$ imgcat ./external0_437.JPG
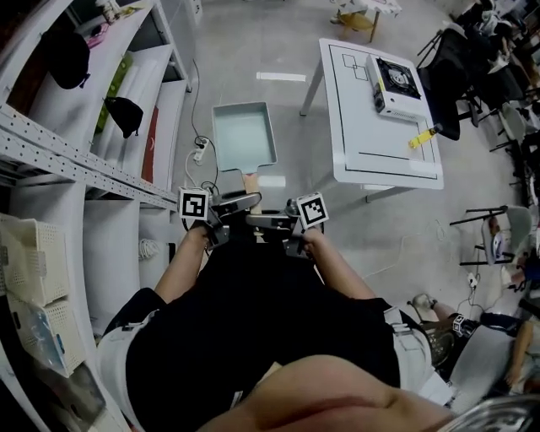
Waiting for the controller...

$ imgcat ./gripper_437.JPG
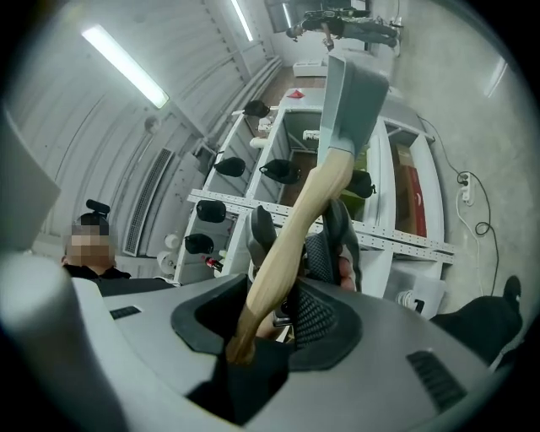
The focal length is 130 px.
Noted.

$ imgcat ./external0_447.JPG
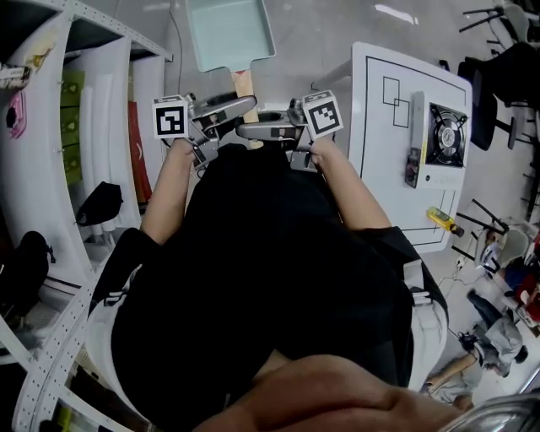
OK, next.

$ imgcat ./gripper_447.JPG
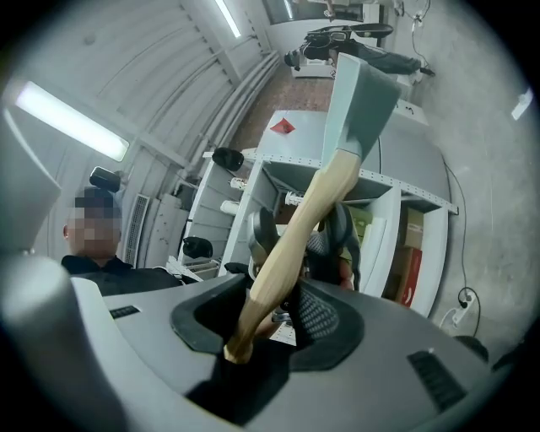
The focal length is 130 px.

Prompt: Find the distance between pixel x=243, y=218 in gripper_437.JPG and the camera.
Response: Around 76 cm

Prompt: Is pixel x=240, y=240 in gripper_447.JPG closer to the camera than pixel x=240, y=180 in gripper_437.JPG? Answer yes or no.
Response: Yes

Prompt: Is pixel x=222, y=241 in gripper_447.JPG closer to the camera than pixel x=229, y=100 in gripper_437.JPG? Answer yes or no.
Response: Yes

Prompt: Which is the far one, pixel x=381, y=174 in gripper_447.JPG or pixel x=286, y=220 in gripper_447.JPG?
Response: Pixel x=286, y=220 in gripper_447.JPG

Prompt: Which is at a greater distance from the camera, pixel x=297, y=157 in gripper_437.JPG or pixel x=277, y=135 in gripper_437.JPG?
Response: Pixel x=297, y=157 in gripper_437.JPG

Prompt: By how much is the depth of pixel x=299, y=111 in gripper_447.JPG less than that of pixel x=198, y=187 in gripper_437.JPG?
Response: 79 cm

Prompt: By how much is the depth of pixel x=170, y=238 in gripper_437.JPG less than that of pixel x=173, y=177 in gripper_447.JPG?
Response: 58 cm

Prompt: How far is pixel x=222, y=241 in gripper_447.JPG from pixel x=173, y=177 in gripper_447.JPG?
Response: Around 126 cm

